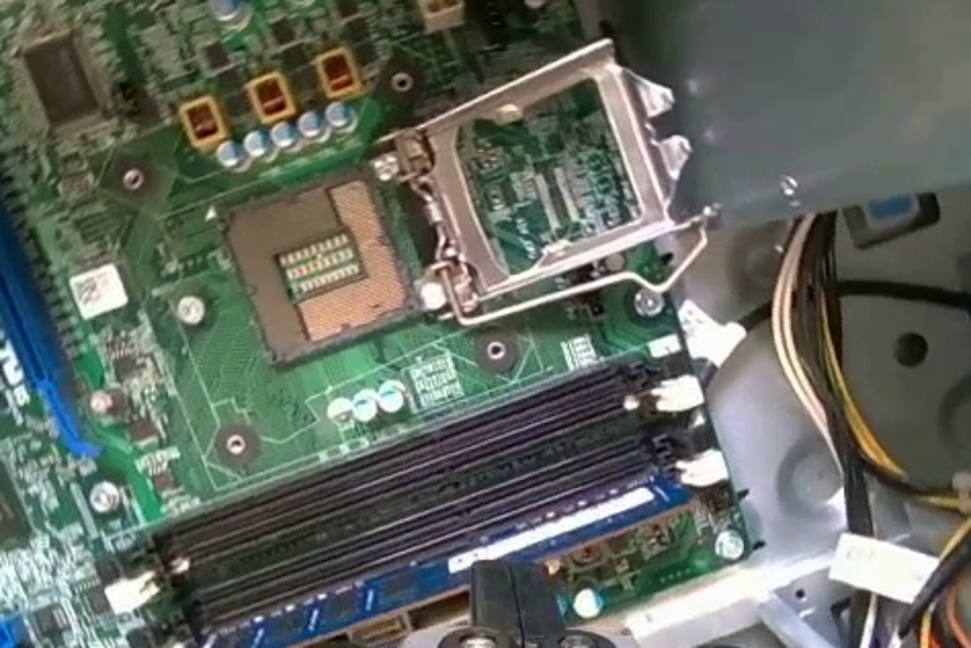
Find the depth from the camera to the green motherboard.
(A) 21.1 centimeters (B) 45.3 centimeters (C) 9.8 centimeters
(A)
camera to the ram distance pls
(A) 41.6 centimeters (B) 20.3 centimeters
(B)
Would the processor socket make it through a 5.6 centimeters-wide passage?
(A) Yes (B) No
(A)
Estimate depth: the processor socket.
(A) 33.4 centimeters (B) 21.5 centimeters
(B)
